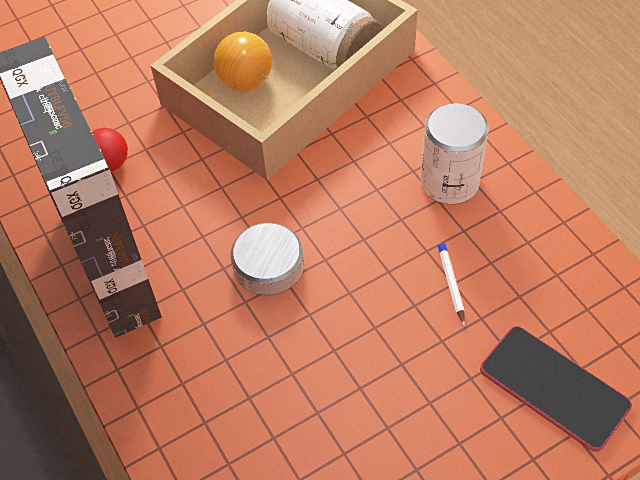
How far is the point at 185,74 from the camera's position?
127.3 cm

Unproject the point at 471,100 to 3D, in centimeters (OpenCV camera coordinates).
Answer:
(20.3, -18.7, 127.0)

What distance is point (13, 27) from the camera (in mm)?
1382

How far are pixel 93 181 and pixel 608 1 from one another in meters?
1.964

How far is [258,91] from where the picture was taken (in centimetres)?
128.9

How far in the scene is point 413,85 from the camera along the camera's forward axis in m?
1.289

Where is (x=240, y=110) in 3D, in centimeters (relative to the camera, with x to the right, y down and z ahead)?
(-10.6, -17.3, 127.1)

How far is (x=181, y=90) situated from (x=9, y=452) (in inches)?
25.90

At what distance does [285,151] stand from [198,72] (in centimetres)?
19.1

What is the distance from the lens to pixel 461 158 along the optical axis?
1097 millimetres

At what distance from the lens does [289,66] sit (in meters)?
1.314

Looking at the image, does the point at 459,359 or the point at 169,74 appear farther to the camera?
the point at 169,74

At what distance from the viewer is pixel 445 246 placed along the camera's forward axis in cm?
113.1

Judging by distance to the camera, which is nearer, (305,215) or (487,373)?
(487,373)

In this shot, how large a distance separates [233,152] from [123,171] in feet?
0.473

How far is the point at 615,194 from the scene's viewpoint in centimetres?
213.8
